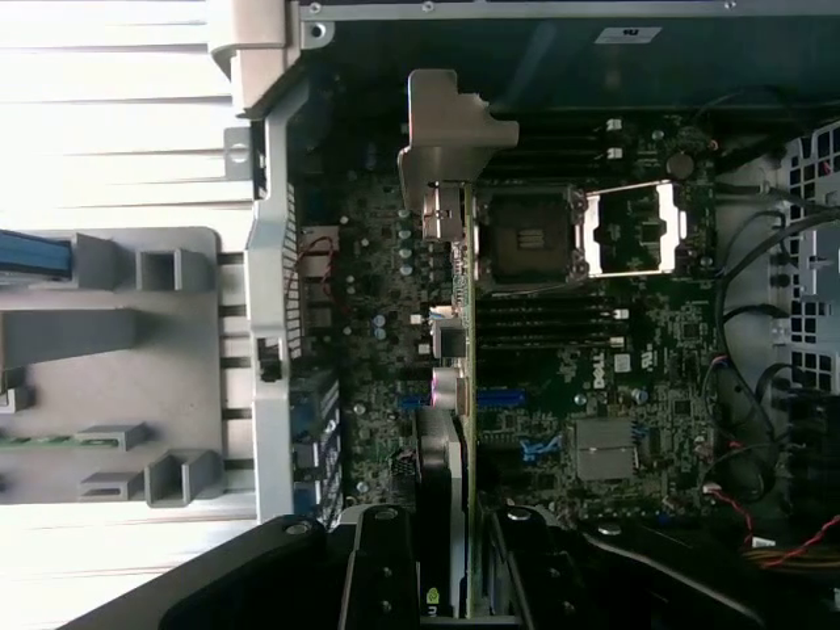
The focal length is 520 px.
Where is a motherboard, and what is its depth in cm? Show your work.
Pixel: (591, 355)
Edges: (337, 318), (712, 318)
Size in pixels = 712 - 337 = 375 px
Real size ≈ 28.1 cm
Distance from the camera = focal length · real size / size in pixels = 520 · 28.1 / 375 = 39.0 cm
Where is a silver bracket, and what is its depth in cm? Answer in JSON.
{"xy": [456, 137], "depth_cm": 12.2}
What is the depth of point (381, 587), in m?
0.079
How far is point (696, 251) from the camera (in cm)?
38.1
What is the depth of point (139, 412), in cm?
39.0
